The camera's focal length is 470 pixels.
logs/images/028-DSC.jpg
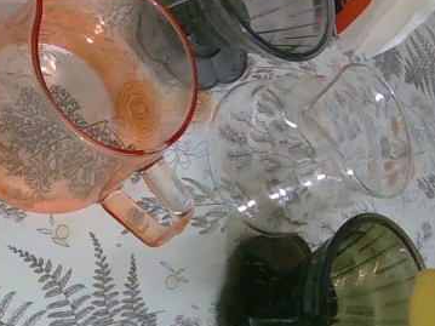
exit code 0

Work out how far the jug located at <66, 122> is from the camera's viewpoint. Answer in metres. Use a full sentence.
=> The jug located at <66, 122> has a depth from the camera of 0.158 m.
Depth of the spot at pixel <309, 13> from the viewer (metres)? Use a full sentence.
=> In this image, the depth of the spot at pixel <309, 13> is roughly 0.297 m.
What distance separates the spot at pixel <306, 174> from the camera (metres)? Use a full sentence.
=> The spot at pixel <306, 174> sits 0.366 m from the camera.
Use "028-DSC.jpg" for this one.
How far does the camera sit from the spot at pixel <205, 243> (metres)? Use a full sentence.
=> The estimated depth of the spot at pixel <205, 243> from the camera is 0.300 m.
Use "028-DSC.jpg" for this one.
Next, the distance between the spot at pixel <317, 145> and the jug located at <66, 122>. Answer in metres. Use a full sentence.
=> The spot at pixel <317, 145> and the jug located at <66, 122> sit about 0.257 m from each other.
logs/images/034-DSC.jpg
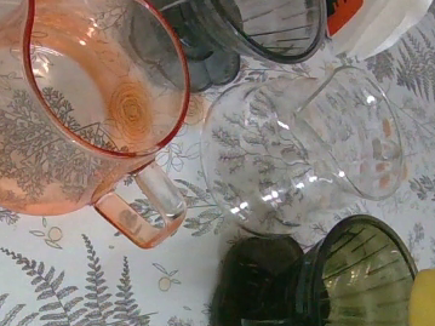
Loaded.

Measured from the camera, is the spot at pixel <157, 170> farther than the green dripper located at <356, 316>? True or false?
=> False.
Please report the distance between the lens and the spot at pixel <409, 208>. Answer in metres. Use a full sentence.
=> The scene depth at the spot at pixel <409, 208> is 0.479 m.
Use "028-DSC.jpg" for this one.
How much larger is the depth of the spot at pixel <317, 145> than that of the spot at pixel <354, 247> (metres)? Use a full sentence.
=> From the camera, the spot at pixel <317, 145> is more distant than the spot at pixel <354, 247> by 0.082 m.
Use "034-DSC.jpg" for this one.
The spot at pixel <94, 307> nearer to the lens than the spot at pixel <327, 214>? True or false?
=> True.
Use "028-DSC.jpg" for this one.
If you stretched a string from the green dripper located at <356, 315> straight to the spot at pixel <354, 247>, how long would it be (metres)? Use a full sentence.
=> distance from the green dripper located at <356, 315> to the spot at pixel <354, 247> is roughly 0.049 m
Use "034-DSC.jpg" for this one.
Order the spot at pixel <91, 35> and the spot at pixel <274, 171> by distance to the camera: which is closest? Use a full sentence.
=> Of the spot at pixel <274, 171> and the spot at pixel <91, 35>, the one nearer the lens is the spot at pixel <91, 35>.
